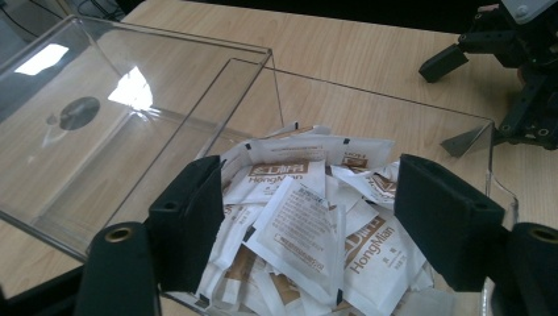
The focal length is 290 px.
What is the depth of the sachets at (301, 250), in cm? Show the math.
True size ≈ 4.3 cm
Opposite edges: (285, 274), (331, 209)
Apparent size = √((331 - 285)² + (274 - 209)²) = 80 px
Distance = focal length × true size / apparent size = 290 × 4.3 / 80 = 15.6 cm
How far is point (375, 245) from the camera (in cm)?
15.8
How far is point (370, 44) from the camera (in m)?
0.346
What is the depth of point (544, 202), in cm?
22.0
